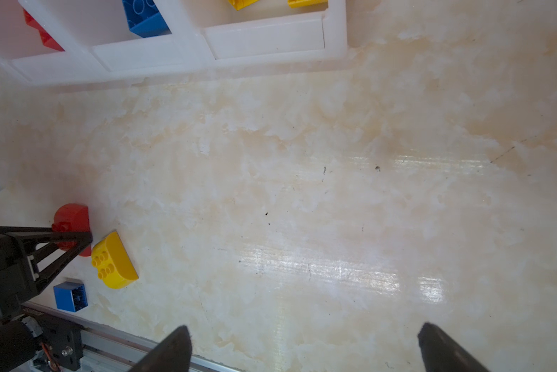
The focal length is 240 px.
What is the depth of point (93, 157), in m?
0.297
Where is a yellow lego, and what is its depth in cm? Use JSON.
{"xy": [112, 261], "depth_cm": 28.7}
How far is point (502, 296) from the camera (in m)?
0.186
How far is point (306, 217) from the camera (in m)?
0.225
